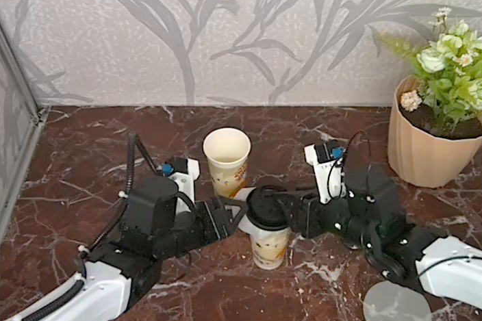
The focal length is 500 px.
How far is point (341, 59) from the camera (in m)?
1.173
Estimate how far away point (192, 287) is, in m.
0.938
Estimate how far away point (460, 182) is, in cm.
109.2
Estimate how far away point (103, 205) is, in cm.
105.3
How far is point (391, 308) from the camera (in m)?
0.912
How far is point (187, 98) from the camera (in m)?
1.256
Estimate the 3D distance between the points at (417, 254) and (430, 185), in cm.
48.7
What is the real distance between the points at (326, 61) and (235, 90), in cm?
23.3
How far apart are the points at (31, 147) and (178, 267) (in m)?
0.507
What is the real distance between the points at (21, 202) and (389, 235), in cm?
77.6
